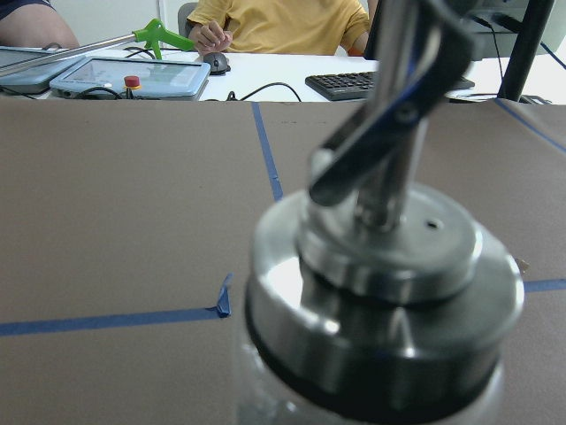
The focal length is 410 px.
In this image, the depth of the spot at 219,63 is roughly 105 cm.
Between the spot at 393,151 and the spot at 210,245, the nearer to the camera turns out to be the spot at 393,151.
Looking at the spot at 339,174 and the spot at 312,16, the camera sits closer to the spot at 339,174.
The distance from the camera to the spot at 44,282 is 29 cm.
